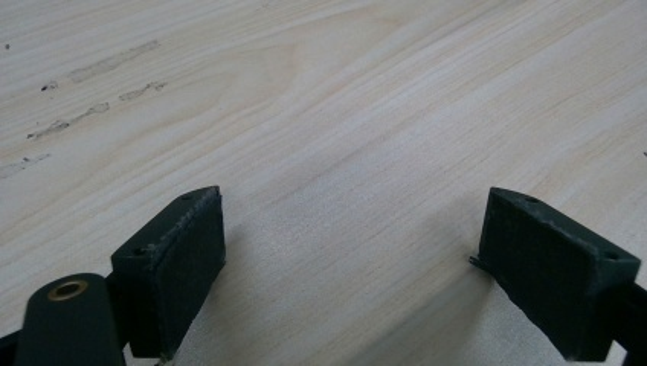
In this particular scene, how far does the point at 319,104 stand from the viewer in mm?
137

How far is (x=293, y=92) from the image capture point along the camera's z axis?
0.141 metres

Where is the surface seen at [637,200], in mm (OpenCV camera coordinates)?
(111, 6, 116)

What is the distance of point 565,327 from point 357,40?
0.136m

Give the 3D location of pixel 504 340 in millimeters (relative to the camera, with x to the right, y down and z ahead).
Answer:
(53, 46, 96)

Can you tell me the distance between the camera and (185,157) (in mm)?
126

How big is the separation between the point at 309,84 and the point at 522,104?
9.0cm

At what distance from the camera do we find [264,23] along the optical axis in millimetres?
162

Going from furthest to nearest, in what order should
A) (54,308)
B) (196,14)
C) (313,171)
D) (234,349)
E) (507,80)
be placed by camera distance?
(196,14) → (507,80) → (313,171) → (234,349) → (54,308)

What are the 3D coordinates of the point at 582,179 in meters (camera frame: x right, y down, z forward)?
(0.095, -0.002, 0.120)

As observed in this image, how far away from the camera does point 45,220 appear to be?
0.114 m

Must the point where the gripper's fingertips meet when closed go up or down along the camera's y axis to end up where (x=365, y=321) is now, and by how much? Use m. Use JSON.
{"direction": "down", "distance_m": 0.034}

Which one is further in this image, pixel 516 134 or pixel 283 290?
pixel 516 134

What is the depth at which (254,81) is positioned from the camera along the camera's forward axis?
0.144 m

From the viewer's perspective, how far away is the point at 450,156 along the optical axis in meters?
0.125

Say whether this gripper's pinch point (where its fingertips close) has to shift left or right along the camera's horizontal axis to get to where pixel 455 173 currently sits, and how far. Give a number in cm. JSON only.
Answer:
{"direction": "right", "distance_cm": 3.9}

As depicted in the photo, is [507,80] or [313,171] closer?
[313,171]

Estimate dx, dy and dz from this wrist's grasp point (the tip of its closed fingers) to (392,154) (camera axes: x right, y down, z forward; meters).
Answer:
(0.017, -0.018, 0.012)

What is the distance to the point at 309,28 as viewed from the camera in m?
0.160

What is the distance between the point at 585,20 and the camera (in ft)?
0.529

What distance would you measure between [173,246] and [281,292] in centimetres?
4.5

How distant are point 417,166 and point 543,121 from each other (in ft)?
0.190

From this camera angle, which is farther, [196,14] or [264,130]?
[196,14]

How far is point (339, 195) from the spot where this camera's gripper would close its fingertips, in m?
0.007

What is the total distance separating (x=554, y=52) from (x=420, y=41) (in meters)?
0.061

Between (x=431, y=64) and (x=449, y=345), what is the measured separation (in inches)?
4.47

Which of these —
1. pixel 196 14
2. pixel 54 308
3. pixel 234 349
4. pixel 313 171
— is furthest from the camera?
pixel 196 14
